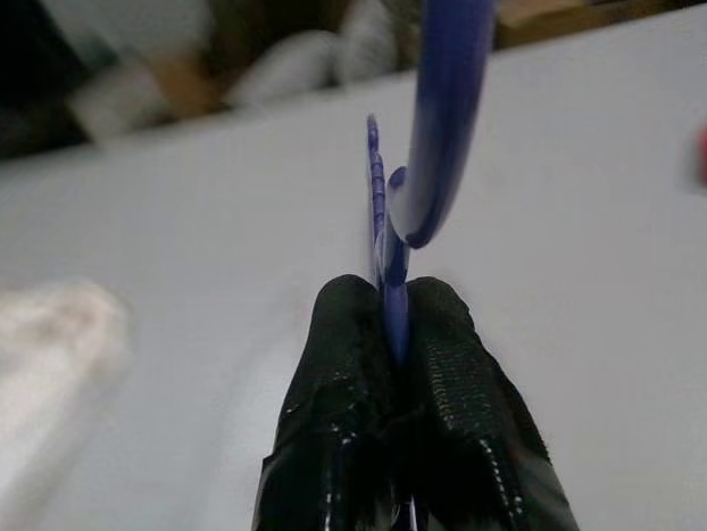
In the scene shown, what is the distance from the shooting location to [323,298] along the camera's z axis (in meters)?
0.08

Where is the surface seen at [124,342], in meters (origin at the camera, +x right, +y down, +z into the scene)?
(-0.149, 0.050, 0.301)

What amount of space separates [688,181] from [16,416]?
0.42 m

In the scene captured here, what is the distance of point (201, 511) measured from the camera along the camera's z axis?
19.9 centimetres

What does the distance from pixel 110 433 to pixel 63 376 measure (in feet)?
0.24

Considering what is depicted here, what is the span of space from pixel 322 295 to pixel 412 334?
0.02 metres

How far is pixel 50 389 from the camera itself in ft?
0.94

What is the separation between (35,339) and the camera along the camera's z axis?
1.084 ft

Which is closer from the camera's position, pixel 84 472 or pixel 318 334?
pixel 318 334

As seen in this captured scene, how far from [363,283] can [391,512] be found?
0.04m

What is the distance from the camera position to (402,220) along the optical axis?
0.06 meters

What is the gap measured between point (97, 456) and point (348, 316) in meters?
0.23

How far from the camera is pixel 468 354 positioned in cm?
6.6

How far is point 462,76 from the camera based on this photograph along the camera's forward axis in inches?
2.41

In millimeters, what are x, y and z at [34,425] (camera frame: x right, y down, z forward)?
(-182, 91, 265)

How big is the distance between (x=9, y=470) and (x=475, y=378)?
285mm

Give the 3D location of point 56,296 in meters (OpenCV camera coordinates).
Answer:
(-0.237, 0.025, 0.369)

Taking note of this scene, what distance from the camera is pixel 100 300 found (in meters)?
0.35

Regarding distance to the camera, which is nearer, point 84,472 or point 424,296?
point 424,296

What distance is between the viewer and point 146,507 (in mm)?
207
